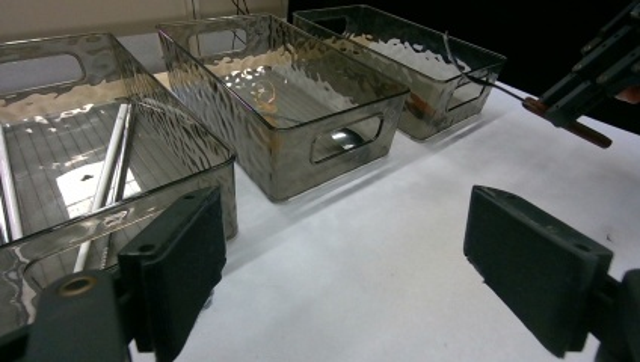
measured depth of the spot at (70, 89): 0.35 m
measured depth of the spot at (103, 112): 0.36 m
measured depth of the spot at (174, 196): 0.19 m
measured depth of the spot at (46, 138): 0.32 m
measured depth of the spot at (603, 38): 0.30 m
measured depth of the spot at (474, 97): 0.41 m
